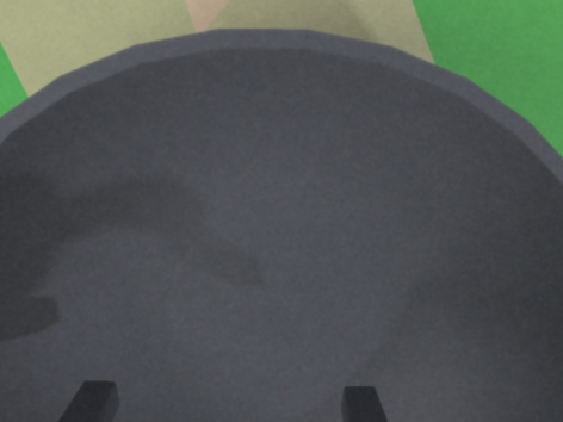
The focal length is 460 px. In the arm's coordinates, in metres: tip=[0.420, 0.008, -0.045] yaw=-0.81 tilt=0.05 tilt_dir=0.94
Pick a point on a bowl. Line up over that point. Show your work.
Bowl: at (266, 286)
Going straight down, the gripper lands at: (241, 322)
Error right in the image: about 0.008 m
Error up in the image: about 0.014 m
Image right, in the arm's axes = (cos(yaw), sin(yaw)) = (cos(-0.81), sin(-0.81)) = (0.689, -0.724)
Image up, in the arm's axes = (-sin(yaw), cos(yaw)) = (0.724, 0.689)
Move = error right * image right + error up * image up = 0.008 * (0.689, -0.724) + 0.014 * (0.724, 0.689) = (0.016, 0.004) m
New position = tip + move = (0.420, 0.008) + (0.016, 0.004) = (0.436, 0.012) m
Length of the move = sqrt(0.016^2 + 0.004^2) = 0.016 m
Lined up to begin with (within 0.02 m)? 0.016 < 0.02, so yes
